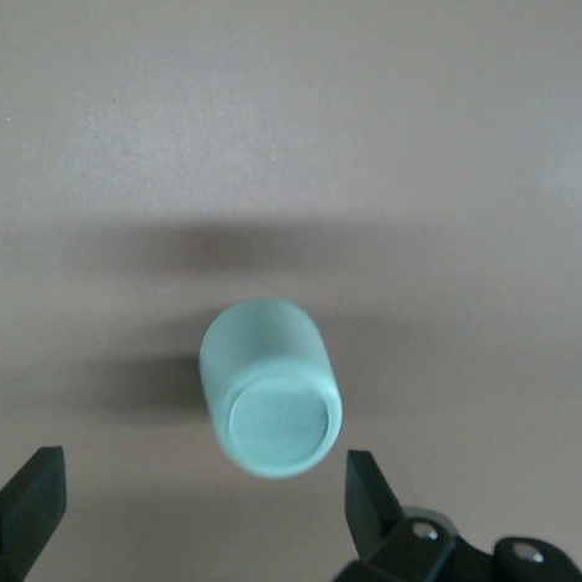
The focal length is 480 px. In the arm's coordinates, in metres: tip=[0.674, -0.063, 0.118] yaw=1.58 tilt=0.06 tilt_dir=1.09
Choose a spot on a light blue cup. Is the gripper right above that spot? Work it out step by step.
Light blue cup: at (270, 390)
Going straight down, the gripper lands at: (211, 408)
Gap right in the image ≈ 0.025 m
Gap up in the image ≈ 0.012 m
Image right, in the arm's axes = (cos(yaw), sin(yaw)) = (cos(1.58), sin(1.58)) = (-0.009, 1.000)
Image up, in the arm's axes = (-sin(yaw), cos(yaw)) = (-1.000, -0.009)
Move = gap right × image right + gap up × image up = 0.025 × (-0.009, 1.000) + 0.012 × (-1.000, -0.009) = (-0.012, 0.025) m
Goal = tip + move = (0.674, -0.063) + (-0.012, 0.025) = (0.662, -0.038) m
Distance to move = √((-0.012)² + 0.025²) = 0.028 m
Lined up (within 0.02 m)? 0.028 ≥ 0.02, so no
